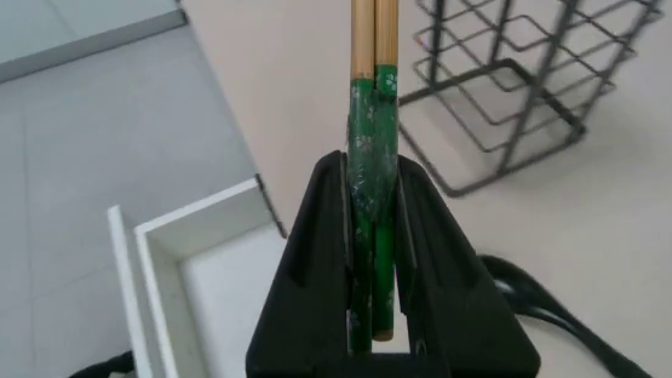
Can you tell how far point (591, 342) is from the camera, in cm?
Somewhere near 29.2 centimetres.
I want to know how far point (574, 325) is from the camera. (Unit: cm)
29.5 centimetres, roughly.
Work out which of point (340, 91) and point (516, 280) is closer to the camera.
It looks like point (516, 280) is nearer.
Is point (343, 1) nearer to the point the photo was taken from than point (606, 345)? Yes or no?
no
